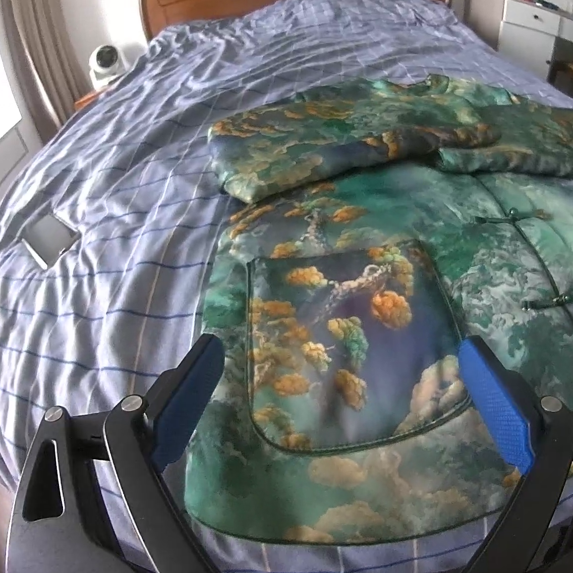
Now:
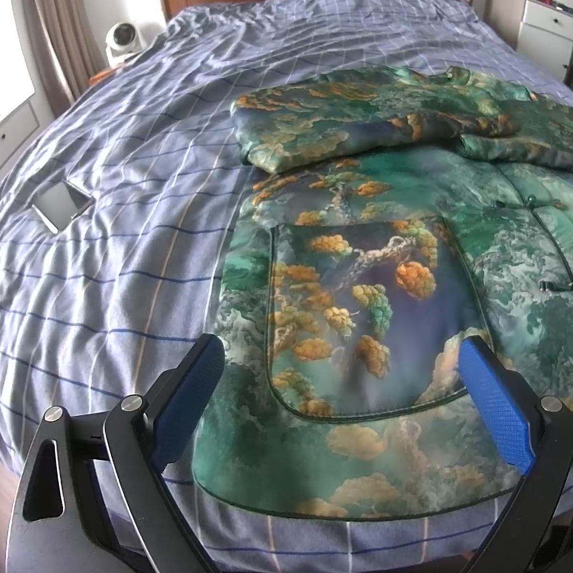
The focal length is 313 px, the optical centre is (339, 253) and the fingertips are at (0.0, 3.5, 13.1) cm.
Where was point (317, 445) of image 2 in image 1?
[300, 476]
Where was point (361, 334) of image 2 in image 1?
[338, 368]
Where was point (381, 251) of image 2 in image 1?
[356, 282]
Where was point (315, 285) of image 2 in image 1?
[291, 320]
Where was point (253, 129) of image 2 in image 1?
[228, 158]
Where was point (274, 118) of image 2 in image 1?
[249, 145]
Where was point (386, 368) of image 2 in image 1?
[363, 401]
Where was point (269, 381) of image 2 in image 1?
[250, 416]
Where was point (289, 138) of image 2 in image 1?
[263, 166]
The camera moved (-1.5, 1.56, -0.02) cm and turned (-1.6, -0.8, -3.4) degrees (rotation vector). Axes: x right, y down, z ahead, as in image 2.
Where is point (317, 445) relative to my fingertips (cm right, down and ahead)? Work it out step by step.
Match in image 1: (300, 476)
Lens distortion: too large to triangulate
Estimated depth ≈ 14.1 cm
Right of the camera ≈ -1.2 cm
Down from the camera ≈ 10.0 cm
From the fingertips = (right, down, depth) - fingertips = (-1.2, 10.0, 14.1) - (0.0, 3.5, 13.1) = (-1.2, 6.5, 1.0) cm
Would closing now pinch that exact spot? no
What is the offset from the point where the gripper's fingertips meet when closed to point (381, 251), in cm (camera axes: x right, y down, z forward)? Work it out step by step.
Match in image 1: (356, 282)
Lens distortion: small
Corrected for the turn = (356, 282) rotated by (1.6, 0.8, 3.4) degrees = (359, 274)
Disparity in y = 274 - 251 = 23 px
Pixels from centre = 274 - 253 = 21 px
Depth = (focal length × move down - pixels from centre × move ahead) / disparity = (313 × 1.56 - 21 × (-0.02)) / 23 = (488.28 - (-0.42)) / 23 = 488.7 / 23 = 21.2 cm
Right of the camera = (x - centre x) × depth / focal length = (381 - 339) × 21.2 / 313 = 2.8 cm
Down from the camera = (y - centre y) × depth / focal length = (251 - 253) × 21.2 / 313 = -0.1 cm
From the fingertips = (right, down, depth) - fingertips = (2.8, -0.1, 21.2) - (0.0, 3.5, 13.1) = (2.8, -3.6, 8.1) cm
Would closing now pinch that exact spot? no
